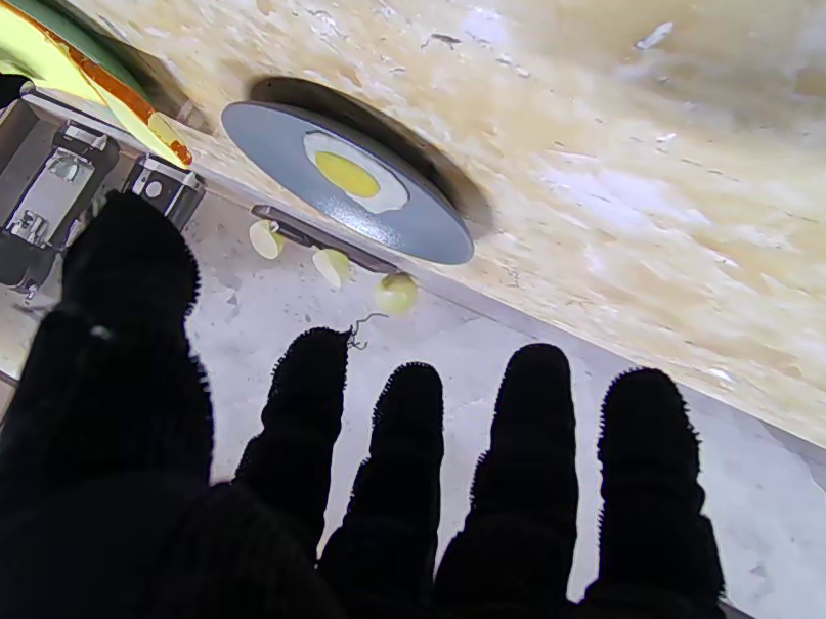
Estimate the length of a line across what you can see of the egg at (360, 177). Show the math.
Physical span ≈ 7.8 cm
Edges: (305, 136), (400, 207)
Span in the image = √((400 - 305)² + (207 - 136)²) = 119 px
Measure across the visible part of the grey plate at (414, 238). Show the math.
Physical span ≈ 16.8 cm
Edges: (224, 109), (473, 245)
Span in the image = √((473 - 224)² + (245 - 109)²) = 284 px
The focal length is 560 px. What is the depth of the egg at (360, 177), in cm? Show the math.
Depth = focal length × physical span / span in the image = 560 × 7.8 / 119 = 36.7 cm
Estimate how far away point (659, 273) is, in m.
0.285
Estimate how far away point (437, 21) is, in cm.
18.9
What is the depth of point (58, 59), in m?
0.435
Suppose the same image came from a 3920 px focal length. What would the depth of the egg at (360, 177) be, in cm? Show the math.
Depth = focal length × physical span / span in the image = 3920 × 7.8 / 119 = 256.9 cm
